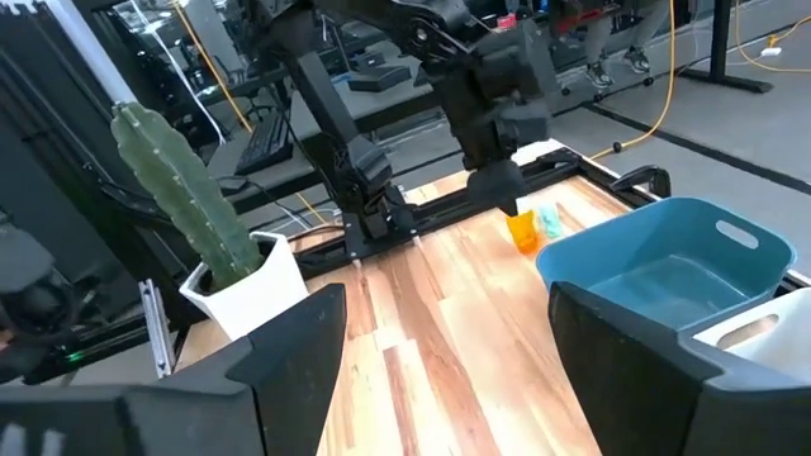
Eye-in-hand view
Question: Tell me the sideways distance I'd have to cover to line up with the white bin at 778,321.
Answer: Right 287 mm.

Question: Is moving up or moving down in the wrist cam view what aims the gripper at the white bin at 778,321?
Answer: Down.

